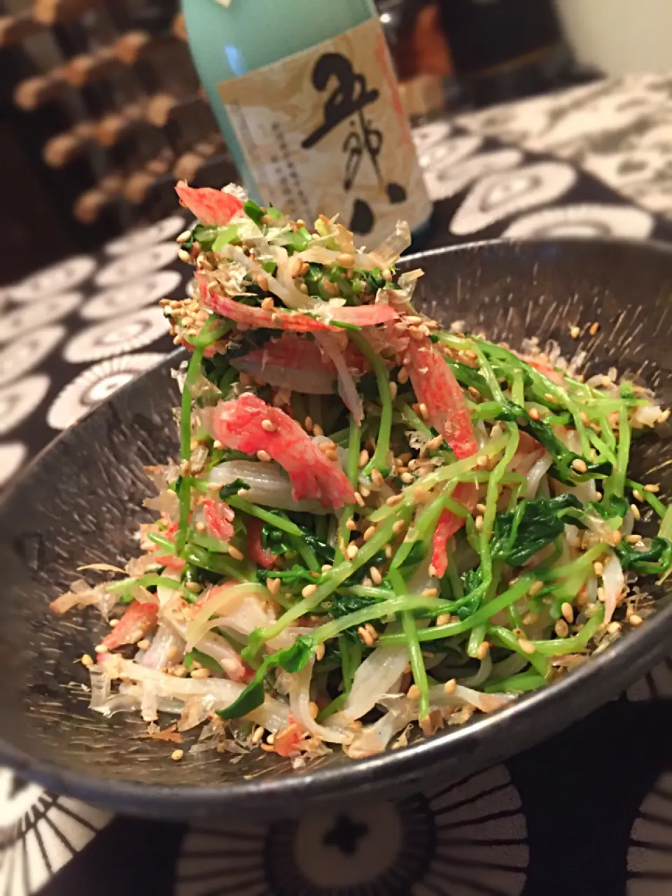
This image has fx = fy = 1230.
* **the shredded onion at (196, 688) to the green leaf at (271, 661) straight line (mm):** 26
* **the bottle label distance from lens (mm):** 480
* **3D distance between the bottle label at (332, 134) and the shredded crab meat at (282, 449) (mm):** 192
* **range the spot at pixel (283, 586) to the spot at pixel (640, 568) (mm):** 96
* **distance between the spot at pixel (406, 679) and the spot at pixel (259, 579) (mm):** 50
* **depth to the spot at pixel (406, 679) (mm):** 322
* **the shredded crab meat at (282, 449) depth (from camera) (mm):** 332
